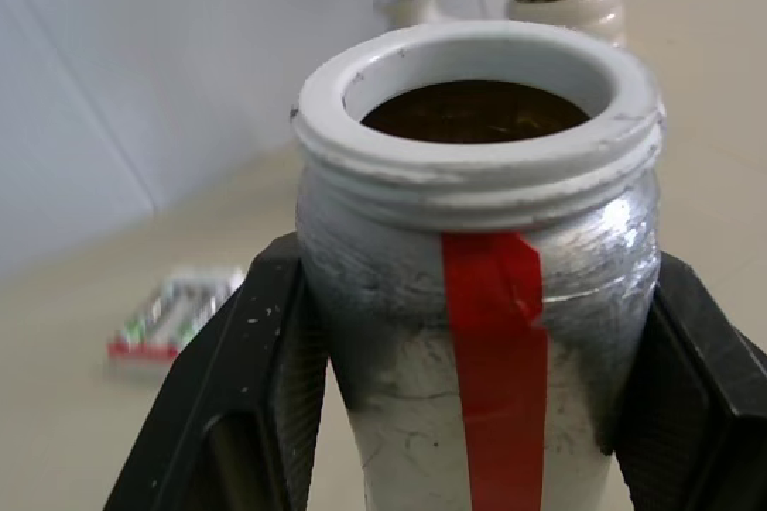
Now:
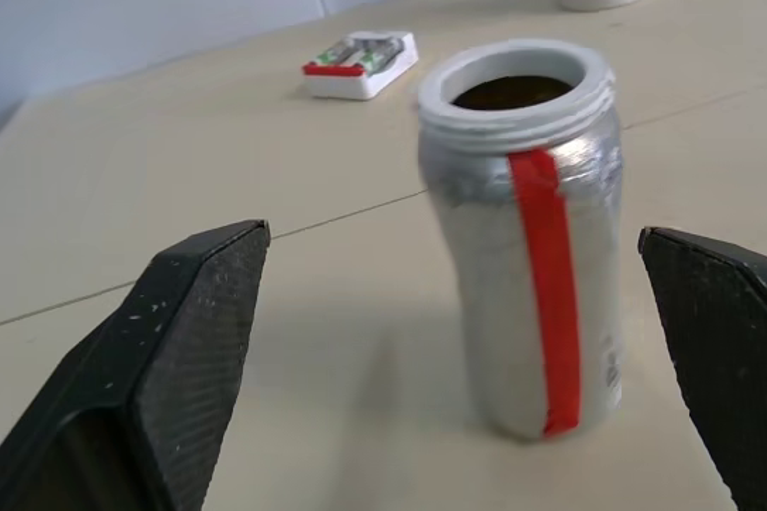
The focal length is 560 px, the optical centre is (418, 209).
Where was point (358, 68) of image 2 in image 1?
[171, 349]
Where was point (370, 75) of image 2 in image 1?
hidden
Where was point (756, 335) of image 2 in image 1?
on the gripper
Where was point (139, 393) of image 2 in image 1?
on the gripper
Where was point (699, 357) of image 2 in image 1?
on the gripper
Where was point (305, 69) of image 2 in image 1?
[111, 348]
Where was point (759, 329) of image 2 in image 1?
on the gripper
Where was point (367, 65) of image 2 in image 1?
[182, 336]
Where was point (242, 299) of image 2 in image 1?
on the gripper
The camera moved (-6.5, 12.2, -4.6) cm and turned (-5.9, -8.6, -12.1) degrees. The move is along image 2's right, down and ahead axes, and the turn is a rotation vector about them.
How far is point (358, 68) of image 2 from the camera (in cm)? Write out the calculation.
In image 1: (171, 349)
Lens distortion: small
Corrected for the turn = (171, 349) rotated by (5.9, 8.6, 12.1) degrees = (252, 241)
Disparity in y = 241 - 68 = 173 px
Pixels from centre = 241 - 209 = 32 px
Depth = (focal length × move down - pixels from centre × move ahead) / disparity = (560 × 12.2 - 32 × (-4.6)) / 173 = (6832 - (-147.2)) / 173 = 6979.2 / 173 = 40.3 cm
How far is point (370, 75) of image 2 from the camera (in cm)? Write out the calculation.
In image 1: hidden, so can't triangulate
Depth by eye ≈ 40.9 cm
